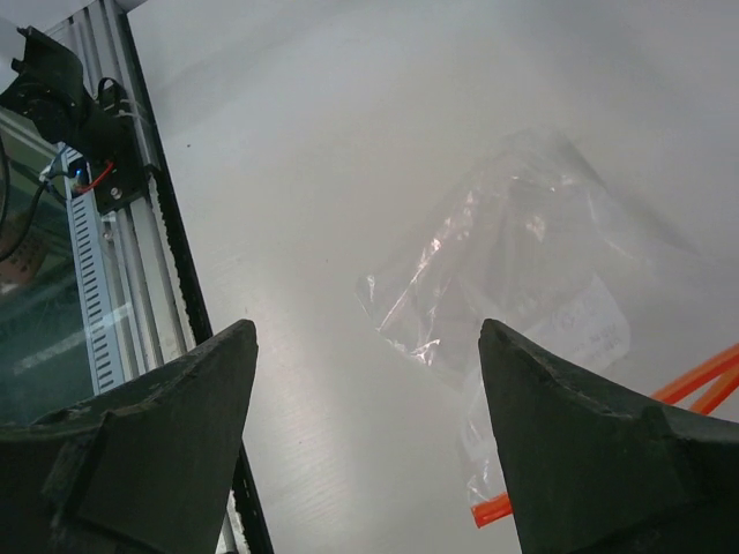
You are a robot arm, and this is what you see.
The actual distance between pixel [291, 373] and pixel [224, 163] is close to 27.0 cm.
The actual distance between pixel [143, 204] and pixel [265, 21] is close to 29.1 cm.
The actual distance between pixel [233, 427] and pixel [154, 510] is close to 4.4 cm.
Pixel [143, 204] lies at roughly 54.9 cm from the camera.
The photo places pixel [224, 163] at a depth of 53.7 cm.
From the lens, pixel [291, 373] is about 43.2 cm away.
